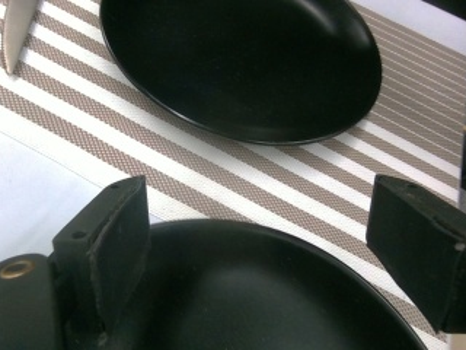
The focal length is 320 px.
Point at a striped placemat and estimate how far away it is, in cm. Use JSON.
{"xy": [69, 107], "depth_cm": 19.9}
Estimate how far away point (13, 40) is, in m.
0.207
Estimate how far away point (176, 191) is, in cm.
18.8
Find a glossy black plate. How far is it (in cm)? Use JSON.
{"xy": [259, 67], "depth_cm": 24.3}
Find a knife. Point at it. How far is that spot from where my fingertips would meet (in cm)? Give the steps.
Where the fingertips would meet: pixel (254, 196), depth ≈ 11.4 cm
Knife: pixel (12, 35), depth ≈ 20.9 cm
Ahead = object depth - fingertip depth = 20.9 - 11.4 = 9.5 cm
Right of the fingertips ≈ -15.3 cm
Down from the fingertips ≈ -10.1 cm
Straight-line distance = √(ahead² + right² + down²) = √(9.5² + (-15.3)² + (-10.1)²) = 20.6 cm
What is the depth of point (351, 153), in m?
0.232
